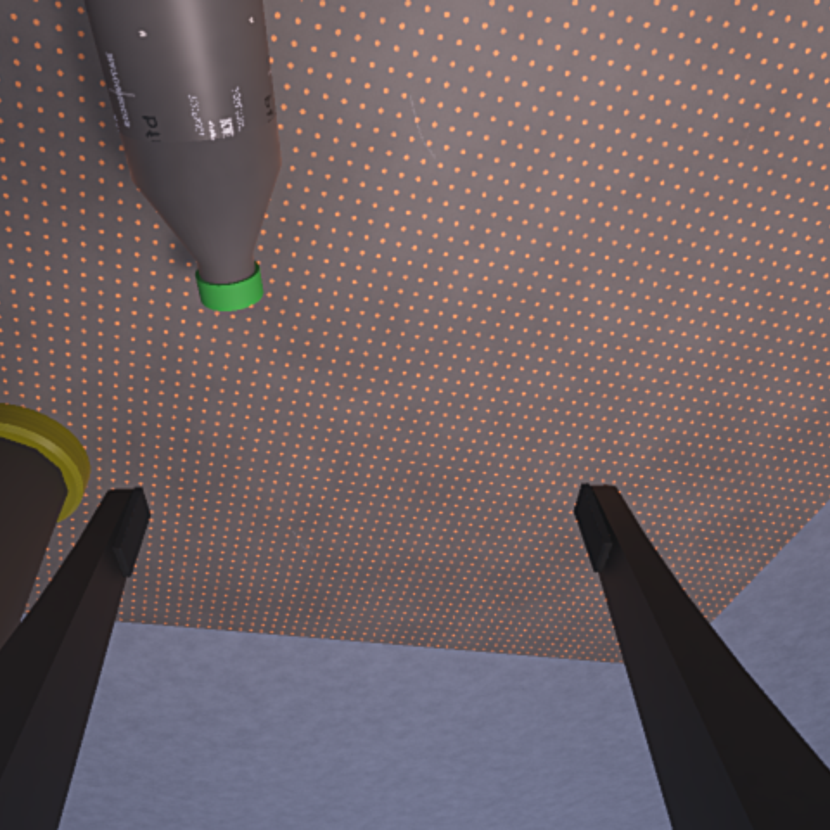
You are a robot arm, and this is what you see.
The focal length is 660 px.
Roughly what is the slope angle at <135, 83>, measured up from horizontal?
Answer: 28°.
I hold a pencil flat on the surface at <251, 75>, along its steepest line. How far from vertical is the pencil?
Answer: 35°.
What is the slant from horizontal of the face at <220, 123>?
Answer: 24°.
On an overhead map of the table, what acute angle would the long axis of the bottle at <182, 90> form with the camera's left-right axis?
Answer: 90°.
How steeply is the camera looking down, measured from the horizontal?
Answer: 50°.
